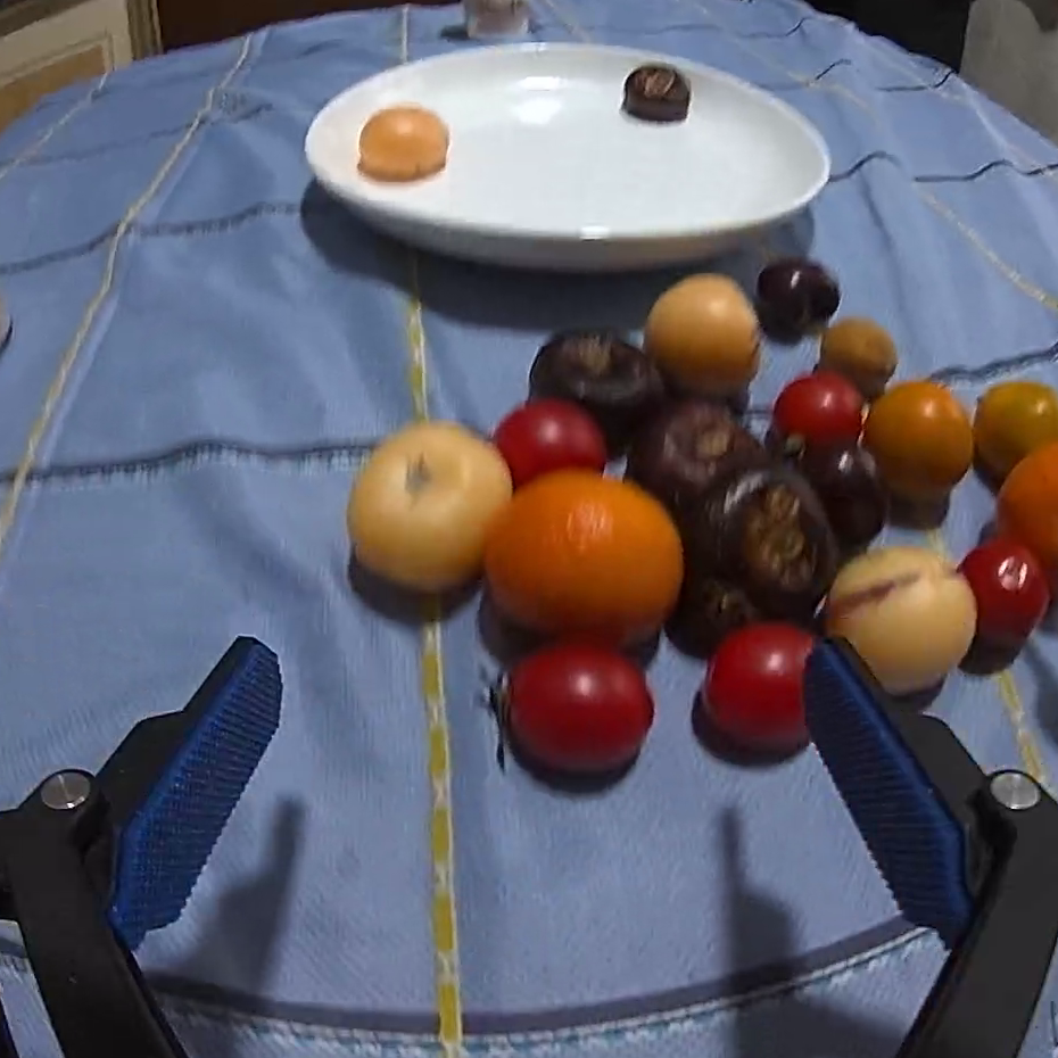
(1) Reading the photo row by row from the bottom, which of the dark fruit at x=603, y=373 or the tomato at x=754, y=671 would you reach first?
Solution: the tomato
(2) Judging sizes from this photo as if everything were the same distance away, would you underestimate or overestimate the size of the dark fruit at x=603, y=373 relative to the tomato at x=754, y=671?
Solution: underestimate
(3) When painting this scene from back to front, would the dark fruit at x=603, y=373 be painted after the tomato at x=754, y=671?
Solution: no
(4) To help someone find the pale orange round fruit at x=584, y=559, should I tell them to look left of the tomato at x=754, y=671 in the image?
Solution: yes
(5) Taking the top-left corner as the origin, which would have the minimum y pixel coordinate, the tomato at x=754, y=671 or the dark fruit at x=603, y=373?
Solution: the dark fruit
